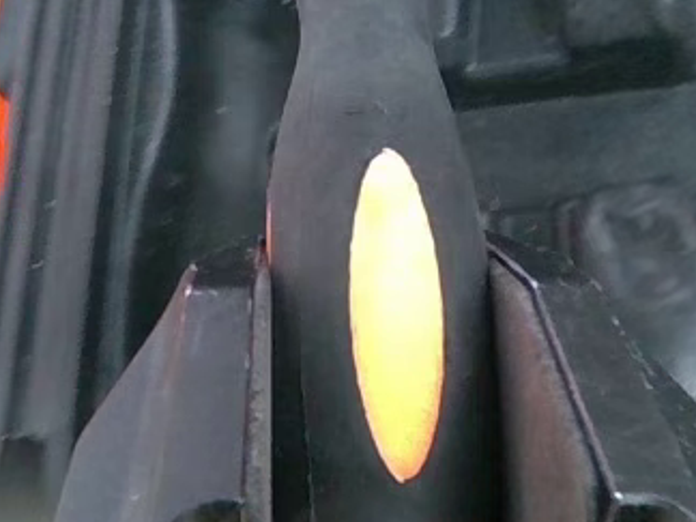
depth diff the spot at column 606, row 258 - the spot at column 314, row 211: 0.029 m
depth at the orange-and-black screwdriver at pixel column 370, row 194: 0.080 m
the spot at column 276, row 205 camera range: 0.084 m
less depth (the spot at column 488, row 392 vs the spot at column 660, row 228): The spot at column 488, row 392
